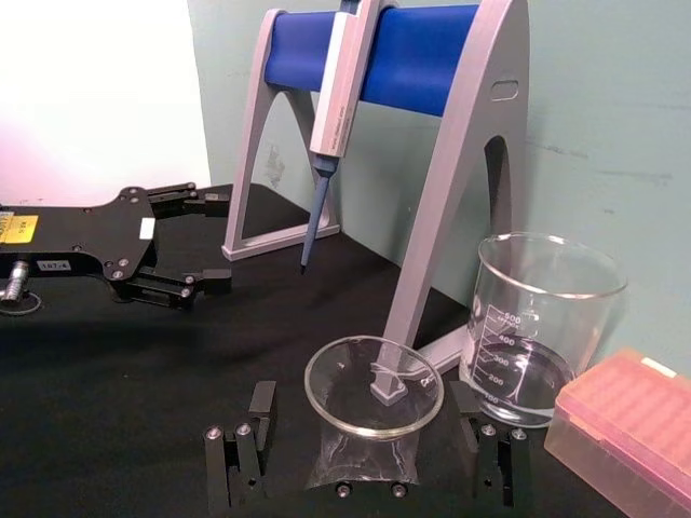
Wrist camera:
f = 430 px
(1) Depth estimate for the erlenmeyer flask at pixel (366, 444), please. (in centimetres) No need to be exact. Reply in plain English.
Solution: Its depth is about 13 centimeters.
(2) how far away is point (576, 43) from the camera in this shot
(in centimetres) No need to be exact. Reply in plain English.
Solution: About 30 centimeters.
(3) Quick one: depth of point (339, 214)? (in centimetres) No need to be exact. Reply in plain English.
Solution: It's about 60 centimeters away.
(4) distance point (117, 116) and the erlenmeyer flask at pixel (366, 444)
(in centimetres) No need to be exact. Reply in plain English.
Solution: Around 95 centimeters.
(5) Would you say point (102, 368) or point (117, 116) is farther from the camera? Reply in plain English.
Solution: Point (117, 116) is more distant.
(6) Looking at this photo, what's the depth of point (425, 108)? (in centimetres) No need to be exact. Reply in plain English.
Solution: It's roughly 29 centimeters from the lens.
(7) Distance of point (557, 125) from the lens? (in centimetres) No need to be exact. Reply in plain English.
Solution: 32 centimeters from the camera.
